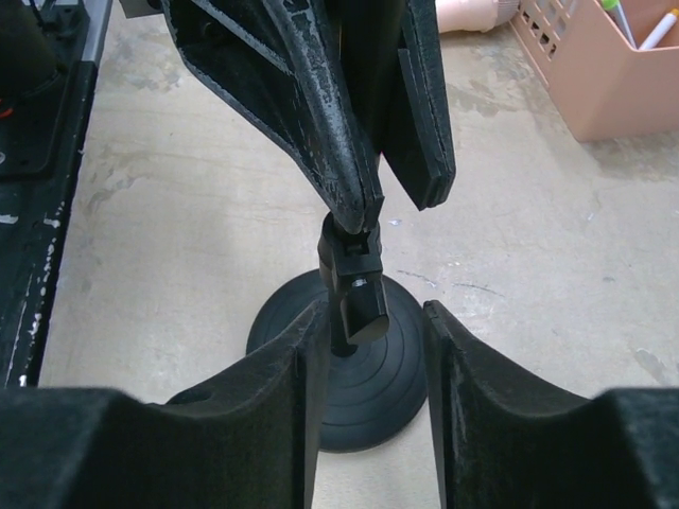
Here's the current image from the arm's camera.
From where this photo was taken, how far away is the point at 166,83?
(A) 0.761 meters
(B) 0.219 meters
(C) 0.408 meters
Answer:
C
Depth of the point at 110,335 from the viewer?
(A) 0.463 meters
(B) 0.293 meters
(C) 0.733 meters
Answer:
B
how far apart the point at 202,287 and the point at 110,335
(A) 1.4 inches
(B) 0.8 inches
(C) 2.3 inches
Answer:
C
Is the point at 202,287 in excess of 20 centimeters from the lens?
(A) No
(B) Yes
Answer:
B
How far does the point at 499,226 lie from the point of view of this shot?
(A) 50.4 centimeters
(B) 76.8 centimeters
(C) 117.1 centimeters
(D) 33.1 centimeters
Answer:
D
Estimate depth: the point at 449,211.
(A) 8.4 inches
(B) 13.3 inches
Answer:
B
